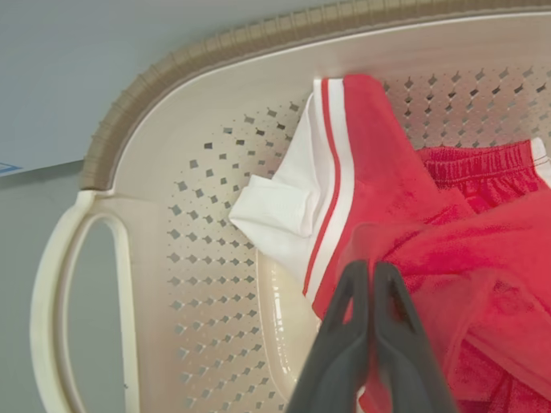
Which is at less depth: point (71, 107) or point (19, 36)?
Point (19, 36).
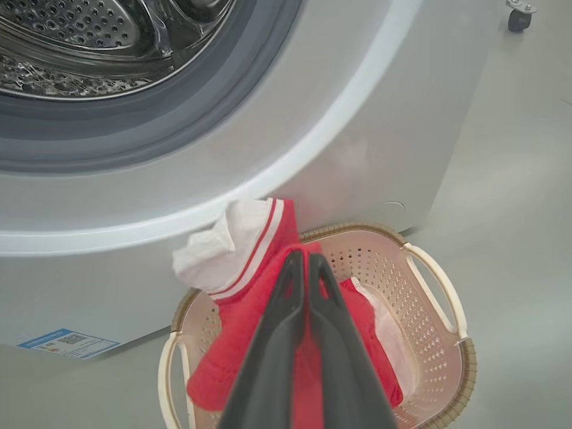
Which is at less depth: point (124, 157) or point (513, 325)?
Point (124, 157).
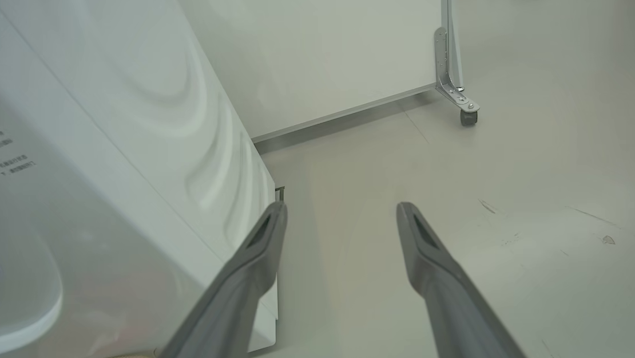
Which is at less depth: the washing machine at (107, 150) or the caster wheel at (469, 118)?
The washing machine.
